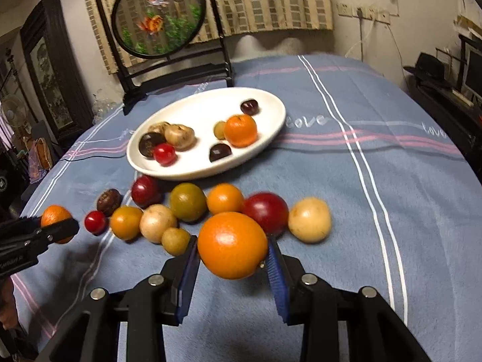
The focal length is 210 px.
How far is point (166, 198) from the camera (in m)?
0.247
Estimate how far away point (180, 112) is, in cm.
38.6
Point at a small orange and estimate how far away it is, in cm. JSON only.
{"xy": [231, 242], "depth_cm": 10.0}
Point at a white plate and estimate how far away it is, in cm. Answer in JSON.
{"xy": [198, 112], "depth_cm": 38.3}
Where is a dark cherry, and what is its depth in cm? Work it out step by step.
Position in the image: (220, 151)
Edge pixels: (209, 154), (229, 146)
Apparent size = √((229 − 209)² + (154 − 146)²) = 22 px
True size ≈ 2.7 cm
Depth = focal length × true size / apparent size = 210 × 2.7 / 22 = 25.8 cm
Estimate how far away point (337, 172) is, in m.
0.216
